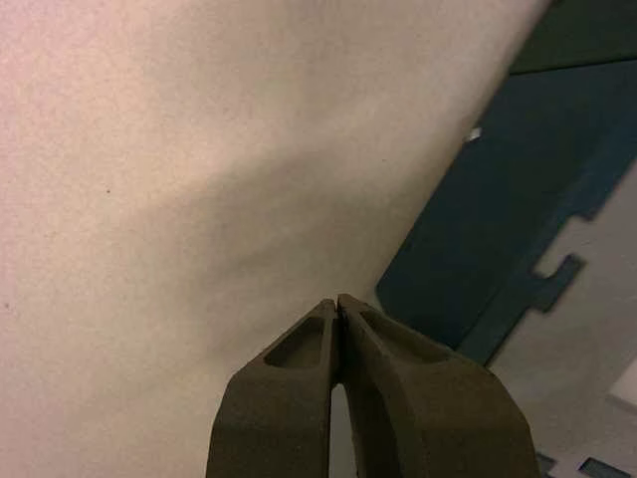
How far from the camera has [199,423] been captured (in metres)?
0.215

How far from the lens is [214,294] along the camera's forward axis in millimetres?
191

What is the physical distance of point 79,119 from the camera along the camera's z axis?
16.0 centimetres

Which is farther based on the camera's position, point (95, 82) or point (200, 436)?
point (200, 436)

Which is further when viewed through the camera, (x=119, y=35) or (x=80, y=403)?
(x=80, y=403)

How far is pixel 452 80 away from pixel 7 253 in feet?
0.631

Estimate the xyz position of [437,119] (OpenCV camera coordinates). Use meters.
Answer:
(0.047, -0.047, 0.170)

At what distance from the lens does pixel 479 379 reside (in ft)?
0.271

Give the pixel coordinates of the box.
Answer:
(486, 218)

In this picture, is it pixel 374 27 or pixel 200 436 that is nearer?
pixel 374 27

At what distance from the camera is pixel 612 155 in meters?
0.106

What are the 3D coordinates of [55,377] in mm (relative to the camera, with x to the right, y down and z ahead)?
(-125, 66, 200)

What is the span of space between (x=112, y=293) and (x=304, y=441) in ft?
0.485

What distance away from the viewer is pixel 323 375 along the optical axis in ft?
0.283

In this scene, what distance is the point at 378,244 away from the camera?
18.7 centimetres

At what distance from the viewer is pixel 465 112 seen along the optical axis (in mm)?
170

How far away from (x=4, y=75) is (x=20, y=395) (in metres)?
0.147
